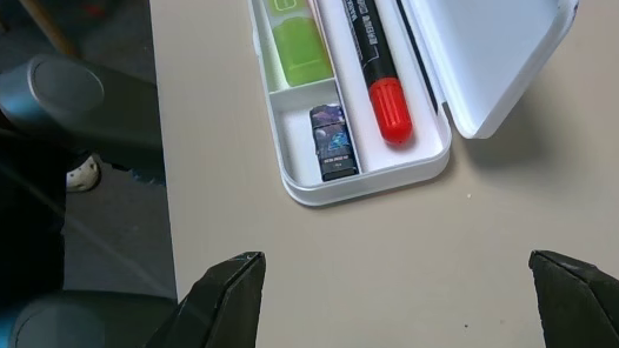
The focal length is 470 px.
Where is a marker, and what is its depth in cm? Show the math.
Location: (380, 72)
Edges: (359, 55), (388, 47)
Apparent size = sqrt((388 - 359)^2 + (55 - 47)^2) = 30 px
Real size: about 1.6 cm
Distance from the camera = focal length * real size / apparent size = 470 * 1.6 / 30 = 25.1 cm
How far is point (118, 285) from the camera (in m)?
1.013
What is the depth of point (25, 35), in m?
1.257
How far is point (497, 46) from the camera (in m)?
0.190
